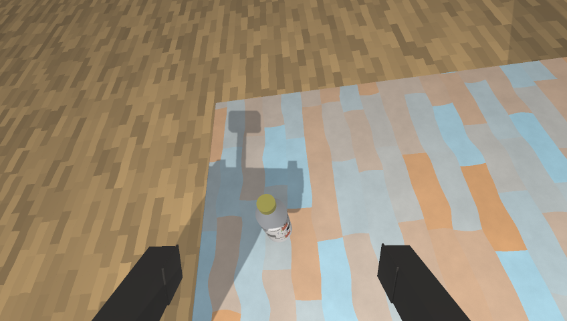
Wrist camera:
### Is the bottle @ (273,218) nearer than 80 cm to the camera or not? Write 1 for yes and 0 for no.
1

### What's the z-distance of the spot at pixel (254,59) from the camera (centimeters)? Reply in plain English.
From the lens, the spot at pixel (254,59) is about 175.2 cm away.

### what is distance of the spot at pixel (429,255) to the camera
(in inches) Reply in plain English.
The distance from the camera to the spot at pixel (429,255) is 18.5 in.

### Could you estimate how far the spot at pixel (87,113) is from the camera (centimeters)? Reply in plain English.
The z-distance from the camera to the spot at pixel (87,113) is 168.6 cm.

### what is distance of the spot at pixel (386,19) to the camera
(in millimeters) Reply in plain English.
The distance between the lens and the spot at pixel (386,19) is 1789 mm.

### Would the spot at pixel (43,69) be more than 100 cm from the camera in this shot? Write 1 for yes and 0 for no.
1

